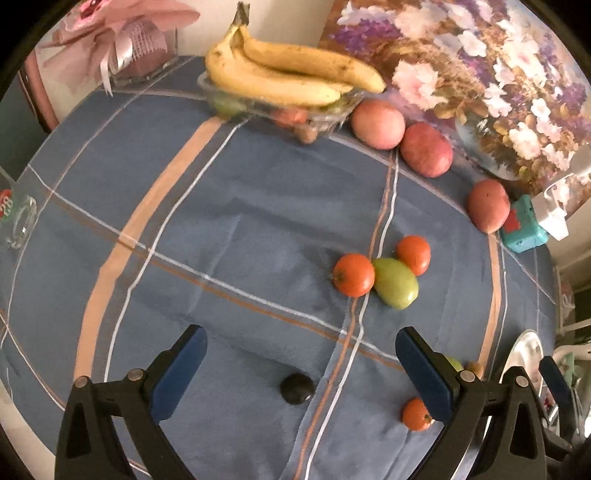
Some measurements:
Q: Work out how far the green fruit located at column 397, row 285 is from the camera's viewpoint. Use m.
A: 0.179m
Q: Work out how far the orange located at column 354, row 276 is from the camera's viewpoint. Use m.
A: 0.176m
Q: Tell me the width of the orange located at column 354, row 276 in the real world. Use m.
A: 0.034m
